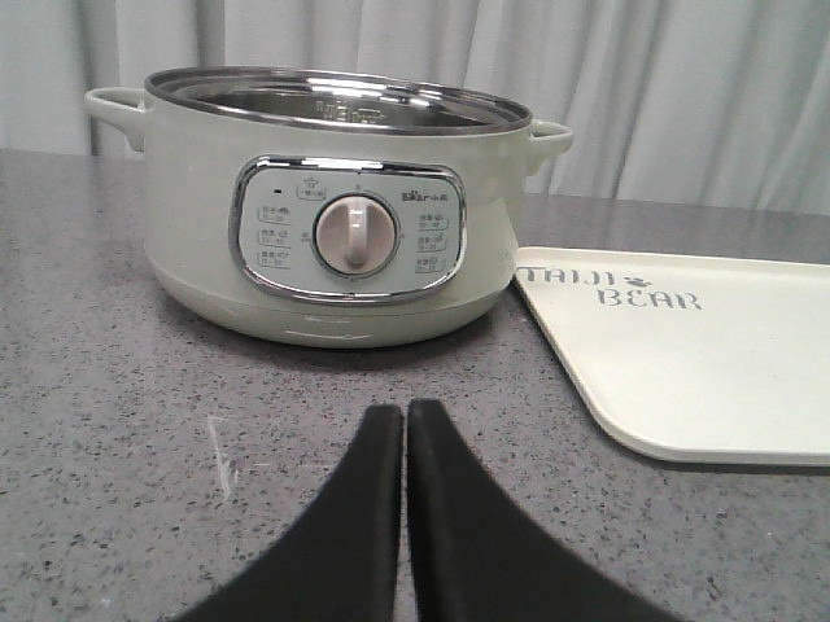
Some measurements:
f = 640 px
how far do I still have to push forward to be even with the pot
Report lengths in centimeters. Round it.
Answer:
20
Left of the end effector or right of it, where's the tray?
Answer:
right
Is the robot's tool lined up with the pot, allowing 1.1 centimeters of error? True or false?
Answer:
False
Find the depth of the tray. Report lengths in centimeters. Round it.
Answer:
41
